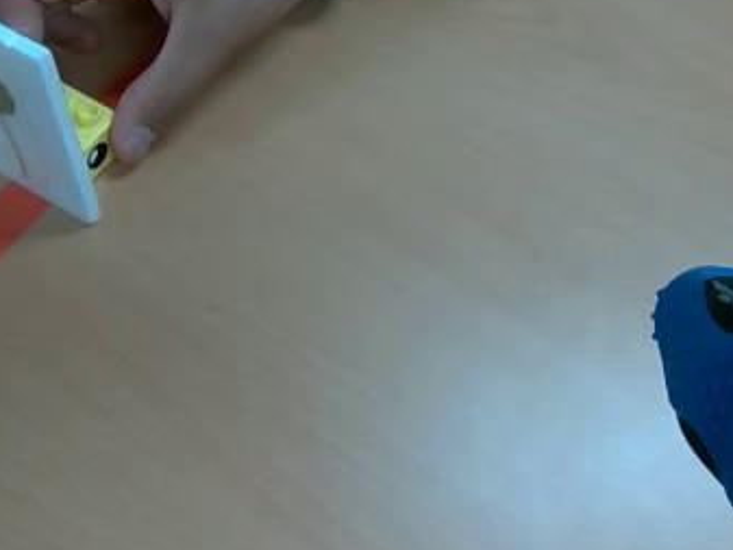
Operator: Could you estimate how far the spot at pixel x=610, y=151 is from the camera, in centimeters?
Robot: Approximately 37cm.
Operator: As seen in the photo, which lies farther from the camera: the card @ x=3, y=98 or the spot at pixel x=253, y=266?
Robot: The spot at pixel x=253, y=266.
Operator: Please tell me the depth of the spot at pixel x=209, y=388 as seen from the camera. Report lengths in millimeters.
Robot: Approximately 304mm.
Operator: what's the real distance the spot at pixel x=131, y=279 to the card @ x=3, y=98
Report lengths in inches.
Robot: Approximately 3in.
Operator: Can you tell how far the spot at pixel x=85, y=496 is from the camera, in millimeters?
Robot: Approximately 284mm.
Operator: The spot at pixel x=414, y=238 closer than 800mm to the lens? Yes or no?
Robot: Yes.
